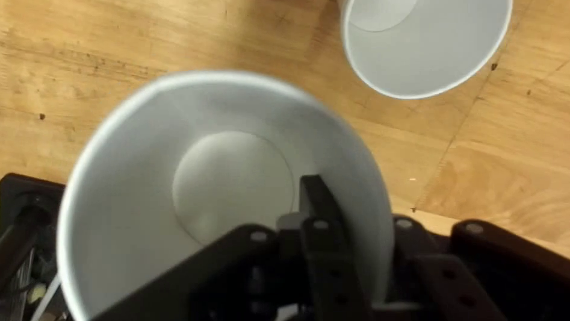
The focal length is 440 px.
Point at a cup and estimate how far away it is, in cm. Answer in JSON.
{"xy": [199, 154], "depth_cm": 20.8}
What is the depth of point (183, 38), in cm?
36.3
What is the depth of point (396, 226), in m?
0.129
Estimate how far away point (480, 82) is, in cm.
37.7
